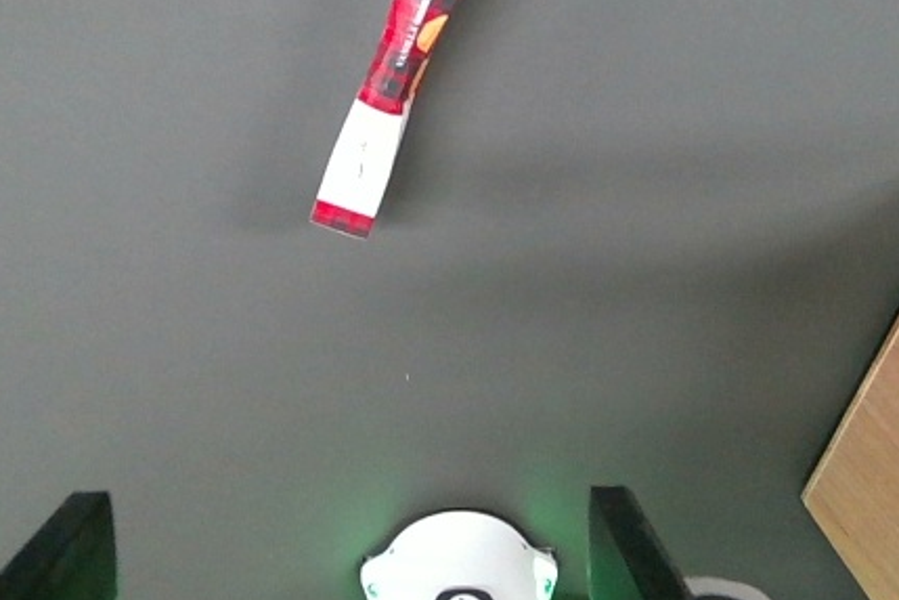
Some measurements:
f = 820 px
Find the distance between the red cookie box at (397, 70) and the camera. (Unit: metres) Number only.
=> 0.521
How far should the hand move laterally to line up with the red cookie box? (Unit: metres) Number only. Positive means right.
=> 0.009
